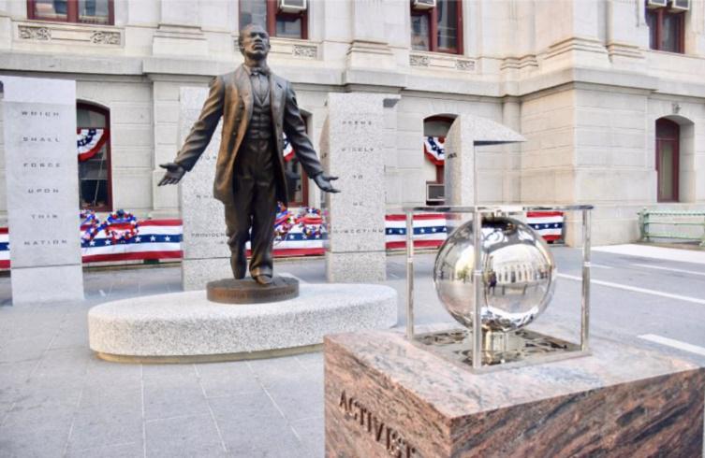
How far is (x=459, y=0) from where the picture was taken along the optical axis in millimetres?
18625

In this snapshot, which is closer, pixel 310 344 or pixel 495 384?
pixel 495 384

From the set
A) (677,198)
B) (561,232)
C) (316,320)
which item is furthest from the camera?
(677,198)

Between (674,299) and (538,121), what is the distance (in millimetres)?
10168

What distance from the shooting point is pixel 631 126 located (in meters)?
17.2

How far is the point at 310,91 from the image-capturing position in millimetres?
16016

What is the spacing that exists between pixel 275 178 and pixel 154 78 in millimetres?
9871

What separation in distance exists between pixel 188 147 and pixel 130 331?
1.73 metres

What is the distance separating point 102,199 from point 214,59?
4515 mm

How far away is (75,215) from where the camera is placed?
900 cm

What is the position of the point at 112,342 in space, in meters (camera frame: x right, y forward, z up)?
(-2.09, 5.35, -0.99)

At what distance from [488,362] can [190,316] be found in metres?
3.68

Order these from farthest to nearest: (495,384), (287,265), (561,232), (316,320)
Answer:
(561,232), (287,265), (316,320), (495,384)

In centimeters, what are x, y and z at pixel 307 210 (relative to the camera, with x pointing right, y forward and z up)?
(-108, 1477, 44)

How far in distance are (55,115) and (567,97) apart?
12.8m

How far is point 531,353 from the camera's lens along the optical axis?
221 cm

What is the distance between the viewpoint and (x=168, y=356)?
533cm

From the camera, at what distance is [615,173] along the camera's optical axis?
16703mm

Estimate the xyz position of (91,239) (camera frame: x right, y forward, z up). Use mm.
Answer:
(-5119, 12031, -211)

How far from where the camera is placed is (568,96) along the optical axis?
53.9 ft

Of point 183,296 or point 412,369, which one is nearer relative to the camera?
point 412,369

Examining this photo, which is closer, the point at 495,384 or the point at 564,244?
the point at 495,384

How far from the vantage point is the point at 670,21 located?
19.7m
